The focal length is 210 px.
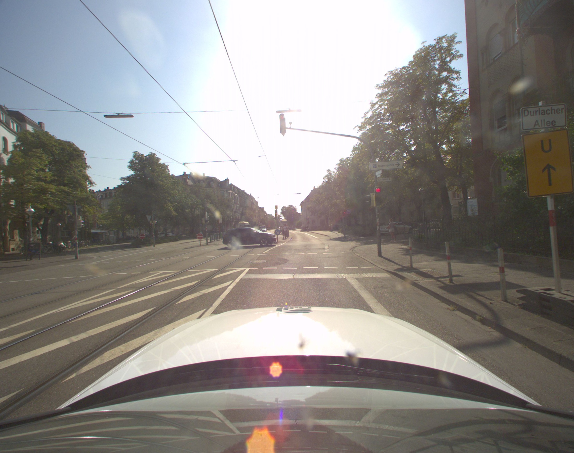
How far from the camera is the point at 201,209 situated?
138ft

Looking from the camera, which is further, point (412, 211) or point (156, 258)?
point (412, 211)

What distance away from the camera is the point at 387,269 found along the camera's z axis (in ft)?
22.8

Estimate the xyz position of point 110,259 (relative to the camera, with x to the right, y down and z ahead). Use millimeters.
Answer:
(-12065, 2239, 14333)

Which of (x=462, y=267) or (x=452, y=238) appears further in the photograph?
(x=452, y=238)

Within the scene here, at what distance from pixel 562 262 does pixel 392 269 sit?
143 inches

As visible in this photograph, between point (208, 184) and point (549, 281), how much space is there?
7733 centimetres

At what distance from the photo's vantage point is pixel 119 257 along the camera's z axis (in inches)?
584

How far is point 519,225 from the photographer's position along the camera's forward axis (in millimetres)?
6556

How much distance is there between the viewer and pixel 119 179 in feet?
98.6

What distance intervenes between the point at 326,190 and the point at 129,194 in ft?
85.3

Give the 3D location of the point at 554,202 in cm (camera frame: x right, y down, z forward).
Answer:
(655, -57, 534)

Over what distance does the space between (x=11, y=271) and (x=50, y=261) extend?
4211 millimetres

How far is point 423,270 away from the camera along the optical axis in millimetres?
6169

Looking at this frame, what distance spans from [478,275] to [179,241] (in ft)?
120

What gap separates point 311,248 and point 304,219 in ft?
211

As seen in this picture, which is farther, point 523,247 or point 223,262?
point 223,262

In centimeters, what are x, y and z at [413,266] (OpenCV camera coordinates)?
(387, 130, 677)

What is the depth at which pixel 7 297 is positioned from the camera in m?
5.75

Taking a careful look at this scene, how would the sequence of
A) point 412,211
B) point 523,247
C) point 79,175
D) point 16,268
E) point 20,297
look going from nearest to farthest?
point 20,297 → point 523,247 → point 16,268 → point 79,175 → point 412,211

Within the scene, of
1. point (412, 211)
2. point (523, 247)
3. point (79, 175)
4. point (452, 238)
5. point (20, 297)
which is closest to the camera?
point (20, 297)

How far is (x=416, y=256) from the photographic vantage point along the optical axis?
8.73 metres

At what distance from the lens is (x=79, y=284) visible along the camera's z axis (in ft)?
21.5
